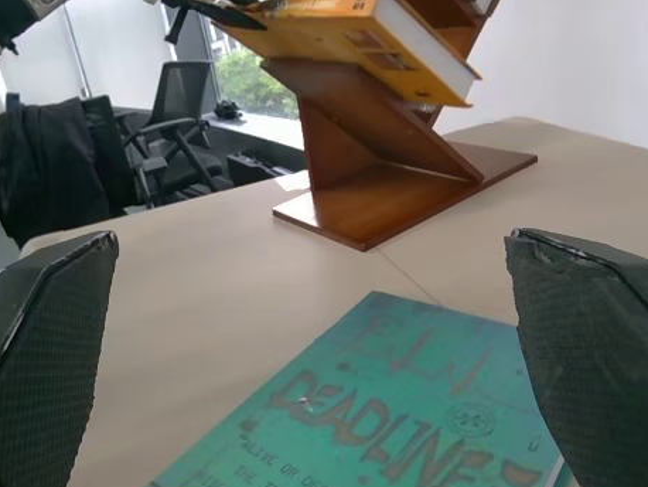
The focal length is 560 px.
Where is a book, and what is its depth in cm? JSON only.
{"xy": [367, 23], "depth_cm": 42.7}
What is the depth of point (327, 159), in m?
0.70
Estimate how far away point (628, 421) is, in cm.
6.6
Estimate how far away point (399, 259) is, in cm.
51.3
